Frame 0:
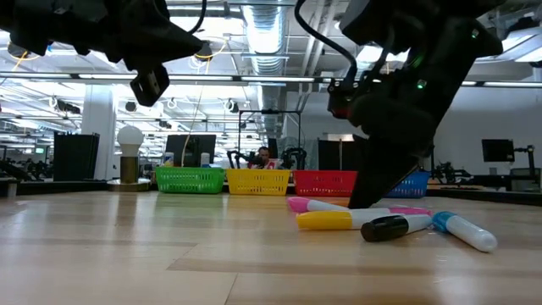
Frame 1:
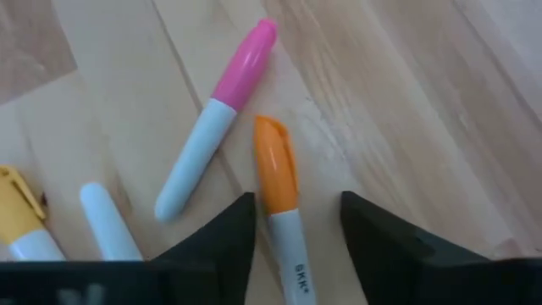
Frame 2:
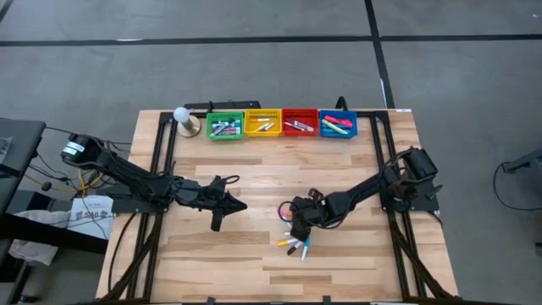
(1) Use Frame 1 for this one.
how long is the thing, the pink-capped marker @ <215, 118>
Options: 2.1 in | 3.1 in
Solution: 3.1 in
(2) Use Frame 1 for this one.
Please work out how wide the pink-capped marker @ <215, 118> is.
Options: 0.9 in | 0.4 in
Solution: 0.4 in
